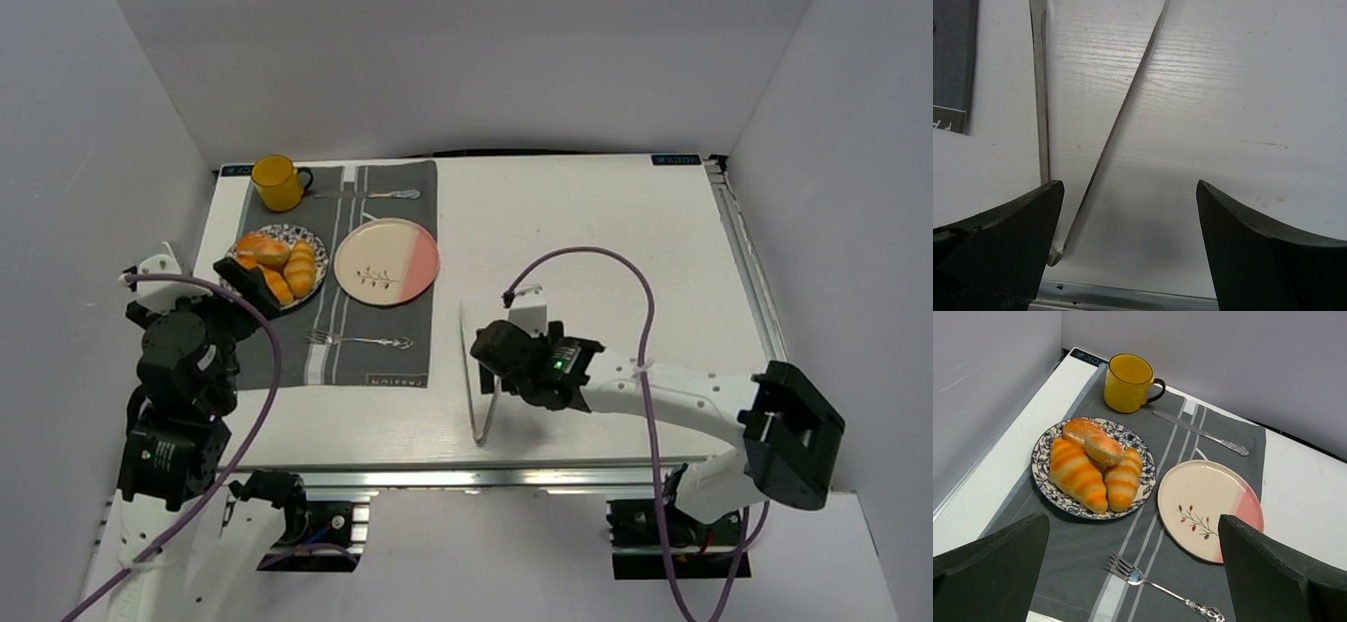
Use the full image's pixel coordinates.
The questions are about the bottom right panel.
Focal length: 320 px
Right now, the fork at (1161, 588) is 35.8 centimetres from the gripper tips.
Measured from the fingertips, the small round golden-brown bun at (1103, 447) is 35.1 centimetres away.
Moving straight along its axis, the tool tip reaches the level of the blue-patterned plate at (1044, 483) after 23.8 centimetres.
Horizontally, the blue-patterned plate at (1044, 483) is offset from the gripper to the left.
